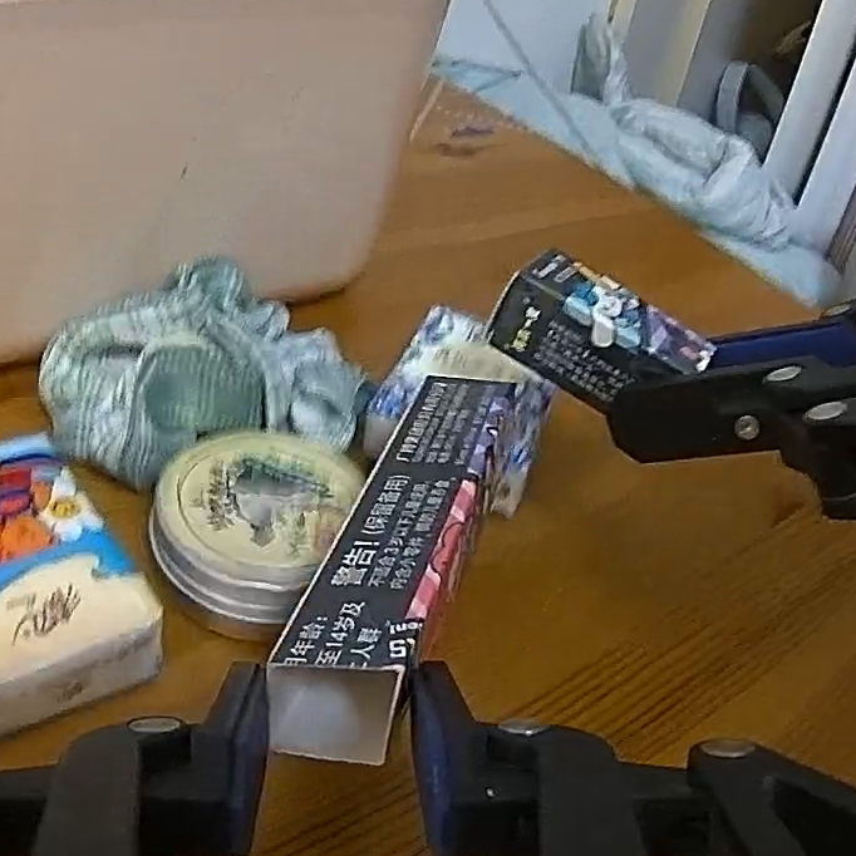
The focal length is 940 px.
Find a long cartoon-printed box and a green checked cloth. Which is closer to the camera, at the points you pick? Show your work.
Long cartoon-printed box: at (404, 539), depth ≈ 17.0 cm
Green checked cloth: at (191, 382), depth ≈ 23.1 cm
Compare the depths: 17.0 < 23.1
Closer to the camera: long cartoon-printed box
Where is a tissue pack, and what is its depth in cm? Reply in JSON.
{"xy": [15, 576], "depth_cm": 18.7}
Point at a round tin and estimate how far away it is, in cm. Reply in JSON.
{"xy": [254, 539], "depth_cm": 20.9}
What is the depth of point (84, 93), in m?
0.210
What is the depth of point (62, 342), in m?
0.256
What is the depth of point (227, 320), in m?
0.244
